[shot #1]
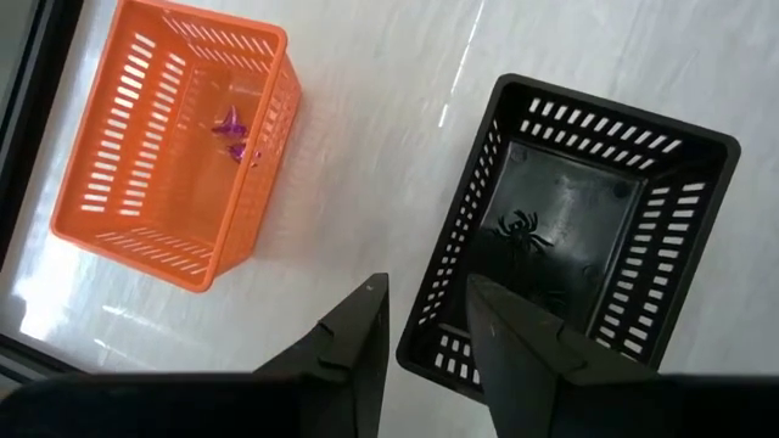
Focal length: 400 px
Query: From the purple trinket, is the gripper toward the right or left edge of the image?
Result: right
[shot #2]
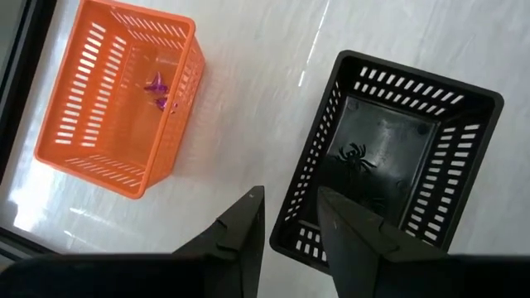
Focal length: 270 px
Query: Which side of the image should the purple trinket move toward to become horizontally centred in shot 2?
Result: right
